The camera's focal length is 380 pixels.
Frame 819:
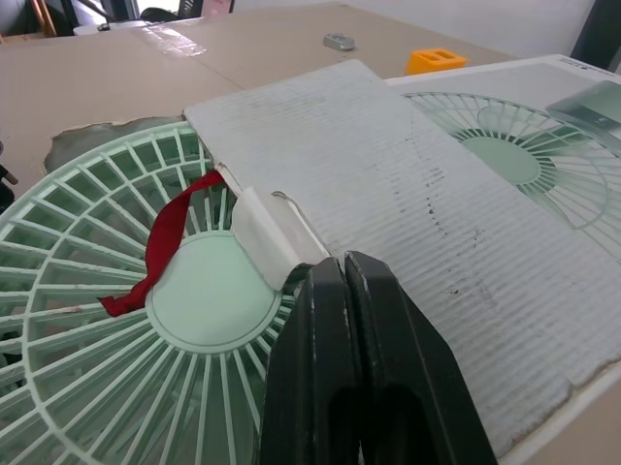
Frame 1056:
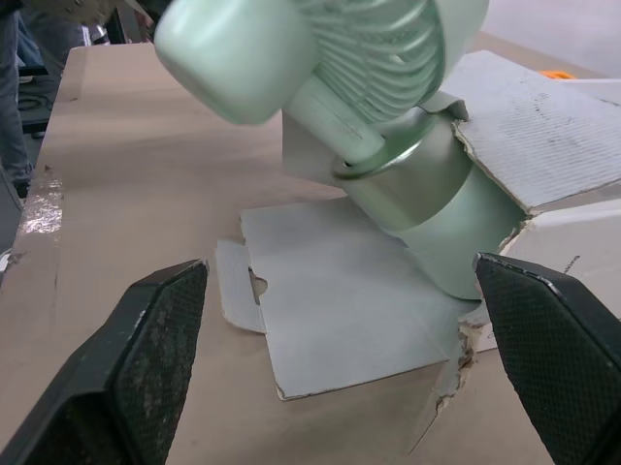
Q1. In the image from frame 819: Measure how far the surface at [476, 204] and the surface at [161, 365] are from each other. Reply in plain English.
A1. 104 mm or so.

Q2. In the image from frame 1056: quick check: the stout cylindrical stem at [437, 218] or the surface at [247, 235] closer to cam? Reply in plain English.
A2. Pretty sure it's the stout cylindrical stem at [437, 218].

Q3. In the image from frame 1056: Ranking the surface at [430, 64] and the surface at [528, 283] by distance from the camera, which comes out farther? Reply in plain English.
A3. The surface at [430, 64] is the farther one.

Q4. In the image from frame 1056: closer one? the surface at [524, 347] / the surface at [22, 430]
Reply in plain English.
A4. It looks like the surface at [22, 430] is nearer.

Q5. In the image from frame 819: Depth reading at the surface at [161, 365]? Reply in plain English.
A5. 91 mm from the camera.

